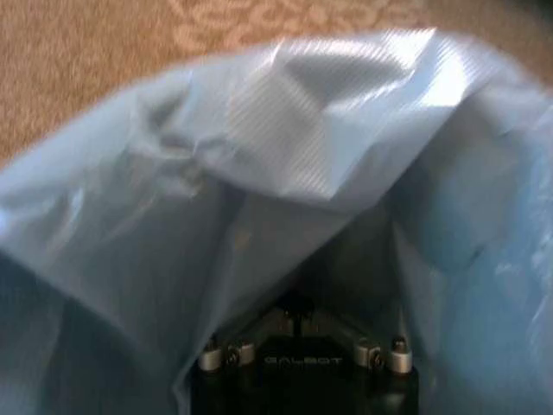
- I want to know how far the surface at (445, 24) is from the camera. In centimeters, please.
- Depth: 50.3 centimeters.
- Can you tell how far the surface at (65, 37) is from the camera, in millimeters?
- I'd say 337 millimeters.
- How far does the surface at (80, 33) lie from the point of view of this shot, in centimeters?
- Estimated at 34.3 centimeters.
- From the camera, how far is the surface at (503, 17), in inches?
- Looks like 21.3 inches.
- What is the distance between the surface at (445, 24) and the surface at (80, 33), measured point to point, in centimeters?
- Estimated: 57.0 centimeters.
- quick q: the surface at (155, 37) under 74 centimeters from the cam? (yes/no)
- yes
